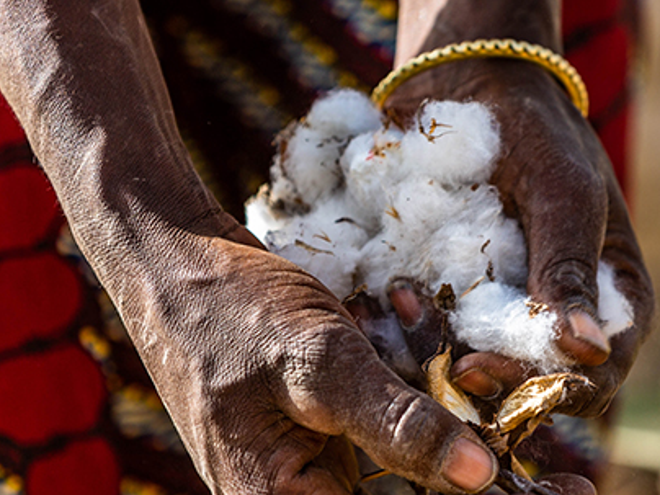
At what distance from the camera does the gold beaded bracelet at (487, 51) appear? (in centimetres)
62.0cm

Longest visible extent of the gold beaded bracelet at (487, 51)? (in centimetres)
7.4cm

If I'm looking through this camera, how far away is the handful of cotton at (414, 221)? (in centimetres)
59.8cm

